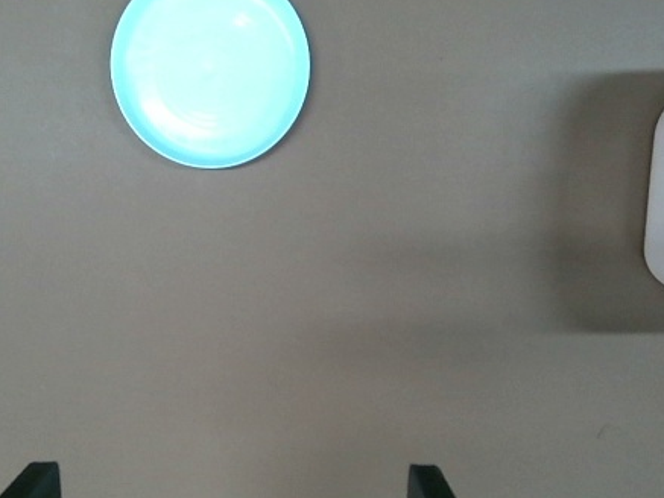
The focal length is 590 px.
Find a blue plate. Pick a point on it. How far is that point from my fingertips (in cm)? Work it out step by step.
Where the fingertips would meet: pixel (233, 497), depth ≈ 16.4 cm
Blue plate: pixel (210, 49), depth ≈ 55.5 cm
Forward = object depth - fingertip depth = 55.5 - 16.4 = 39.1 cm
Right of the fingertips ≈ -4.7 cm
Down from the fingertips ≈ -27.6 cm
Straight-line distance = sqrt(forward^2 + right^2 + down^2) = sqrt(39.1^2 + (-4.7)^2 + (-27.6)^2) = 48.1 cm
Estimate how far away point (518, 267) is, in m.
0.590
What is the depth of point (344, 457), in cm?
62.7
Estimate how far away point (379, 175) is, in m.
0.578
